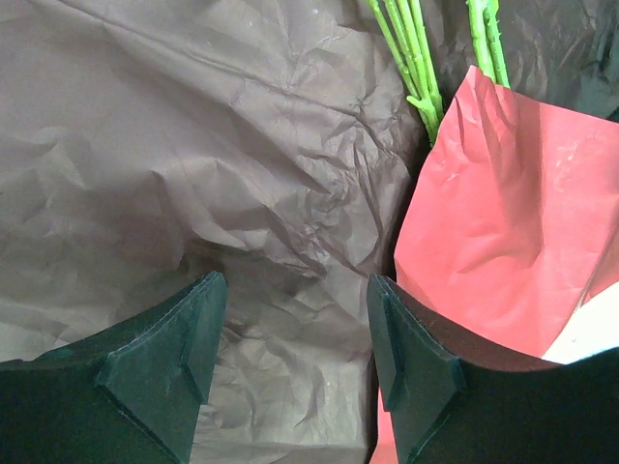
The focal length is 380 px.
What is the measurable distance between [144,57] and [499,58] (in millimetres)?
159

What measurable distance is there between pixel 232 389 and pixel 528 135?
0.632 ft

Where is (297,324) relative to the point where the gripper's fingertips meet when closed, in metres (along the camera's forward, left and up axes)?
(0.028, 0.000, -0.022)

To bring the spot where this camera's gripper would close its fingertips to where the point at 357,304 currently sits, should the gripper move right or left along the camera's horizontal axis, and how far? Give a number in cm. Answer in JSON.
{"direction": "right", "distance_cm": 2.9}

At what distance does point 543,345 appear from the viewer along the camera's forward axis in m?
0.26

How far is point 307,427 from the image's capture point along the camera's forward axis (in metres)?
0.20

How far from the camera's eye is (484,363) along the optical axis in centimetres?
6.3

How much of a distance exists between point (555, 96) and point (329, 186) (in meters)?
0.15

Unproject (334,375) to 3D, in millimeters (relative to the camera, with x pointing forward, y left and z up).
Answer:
(198, -11, -73)

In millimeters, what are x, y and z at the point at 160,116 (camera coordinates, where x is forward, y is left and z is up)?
(127, 51, 41)

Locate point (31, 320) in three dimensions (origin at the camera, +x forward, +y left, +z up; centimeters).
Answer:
(12.8, 9.6, -2.9)

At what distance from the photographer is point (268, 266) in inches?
6.34

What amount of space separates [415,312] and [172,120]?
3.96 inches

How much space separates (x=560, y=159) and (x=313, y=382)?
180mm

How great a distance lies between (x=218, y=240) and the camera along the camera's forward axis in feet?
0.48

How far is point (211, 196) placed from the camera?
5.51 inches

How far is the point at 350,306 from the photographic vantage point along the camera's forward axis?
0.19 m

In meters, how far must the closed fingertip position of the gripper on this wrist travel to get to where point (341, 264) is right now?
0.04

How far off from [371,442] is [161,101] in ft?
0.69

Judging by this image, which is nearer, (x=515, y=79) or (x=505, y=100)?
(x=505, y=100)

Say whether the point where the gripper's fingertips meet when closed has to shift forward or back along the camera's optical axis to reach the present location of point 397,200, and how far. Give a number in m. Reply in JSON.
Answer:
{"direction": "forward", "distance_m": 0.035}

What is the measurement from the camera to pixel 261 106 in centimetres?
14.4

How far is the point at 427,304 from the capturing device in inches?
8.29

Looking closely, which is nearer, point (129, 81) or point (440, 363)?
point (440, 363)

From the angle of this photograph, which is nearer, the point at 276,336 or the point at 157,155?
the point at 157,155

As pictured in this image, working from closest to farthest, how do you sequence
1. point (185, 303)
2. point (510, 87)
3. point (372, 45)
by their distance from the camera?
point (185, 303) < point (372, 45) < point (510, 87)

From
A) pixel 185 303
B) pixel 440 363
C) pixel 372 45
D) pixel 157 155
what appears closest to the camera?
pixel 440 363
